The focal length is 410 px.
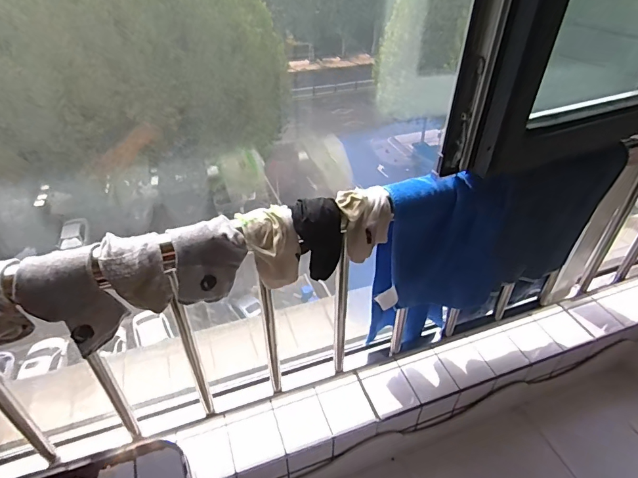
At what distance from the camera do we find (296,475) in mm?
863

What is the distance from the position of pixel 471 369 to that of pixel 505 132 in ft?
2.065

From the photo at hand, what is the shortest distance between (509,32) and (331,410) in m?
0.742

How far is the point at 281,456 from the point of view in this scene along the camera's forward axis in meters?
0.811

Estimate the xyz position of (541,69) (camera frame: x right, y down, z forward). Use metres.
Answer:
(0.248, -0.189, 0.463)

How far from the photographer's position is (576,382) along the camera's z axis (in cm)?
105.5

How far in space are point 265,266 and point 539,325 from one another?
0.805m

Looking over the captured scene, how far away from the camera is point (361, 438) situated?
870 millimetres

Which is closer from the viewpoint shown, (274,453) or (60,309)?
(60,309)

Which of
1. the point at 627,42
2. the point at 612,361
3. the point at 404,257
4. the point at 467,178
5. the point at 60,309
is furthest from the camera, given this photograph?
the point at 612,361

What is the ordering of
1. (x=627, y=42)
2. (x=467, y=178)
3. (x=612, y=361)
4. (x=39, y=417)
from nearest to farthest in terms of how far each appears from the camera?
(x=467, y=178) < (x=627, y=42) < (x=39, y=417) < (x=612, y=361)

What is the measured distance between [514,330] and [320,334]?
19.31 inches

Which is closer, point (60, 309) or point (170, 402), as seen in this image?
point (60, 309)

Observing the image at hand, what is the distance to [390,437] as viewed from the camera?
937 mm

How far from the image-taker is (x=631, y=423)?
1.016 metres

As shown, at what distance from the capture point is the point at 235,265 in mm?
535

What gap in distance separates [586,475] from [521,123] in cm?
91.9

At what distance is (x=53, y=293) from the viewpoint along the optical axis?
47.5 cm

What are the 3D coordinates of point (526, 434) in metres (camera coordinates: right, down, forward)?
(0.503, 0.476, 1.008)

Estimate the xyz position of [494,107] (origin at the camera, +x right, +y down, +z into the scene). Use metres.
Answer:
(0.210, -0.158, 0.497)

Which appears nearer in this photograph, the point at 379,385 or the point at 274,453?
the point at 274,453

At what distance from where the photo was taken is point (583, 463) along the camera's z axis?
1003 millimetres

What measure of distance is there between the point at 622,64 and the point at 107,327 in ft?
3.137
